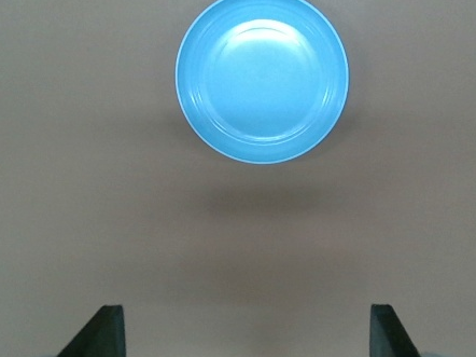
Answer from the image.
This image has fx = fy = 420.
Prompt: From fingertips to the blue plate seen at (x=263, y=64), what's the distance, in mm? Reply in plain English.
Response: My estimate: 368 mm.

